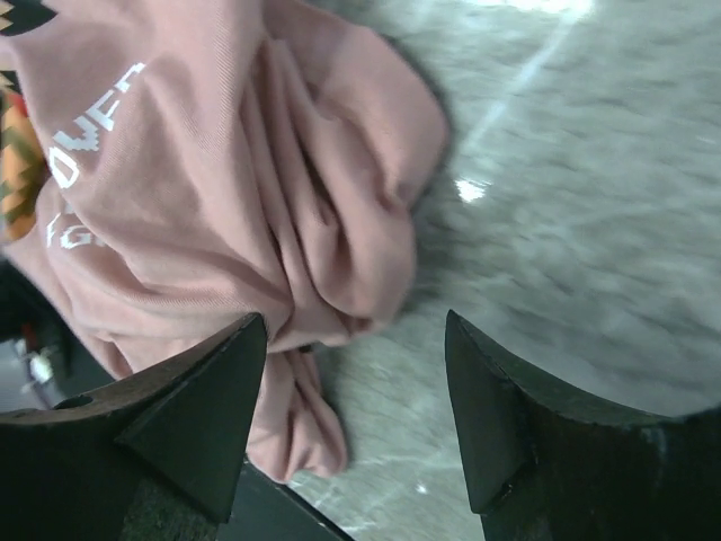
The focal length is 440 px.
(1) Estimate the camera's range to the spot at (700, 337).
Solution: about 13 centimeters
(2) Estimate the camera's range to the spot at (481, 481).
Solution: about 10 centimeters
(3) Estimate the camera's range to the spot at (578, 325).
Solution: about 15 centimeters
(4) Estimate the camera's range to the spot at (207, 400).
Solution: about 10 centimeters
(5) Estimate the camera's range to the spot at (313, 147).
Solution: about 14 centimeters
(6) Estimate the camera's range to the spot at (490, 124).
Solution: about 14 centimeters
